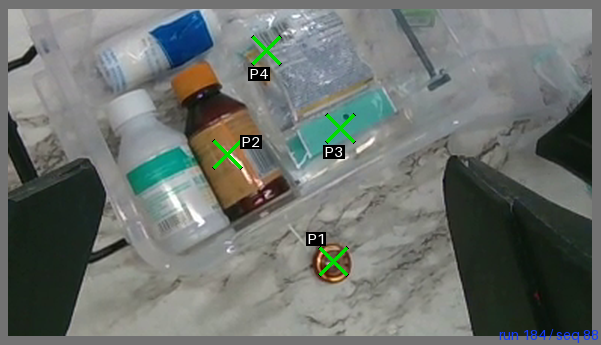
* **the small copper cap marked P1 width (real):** 26mm
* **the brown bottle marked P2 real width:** 42mm
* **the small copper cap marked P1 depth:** 399mm
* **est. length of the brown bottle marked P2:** 99mm
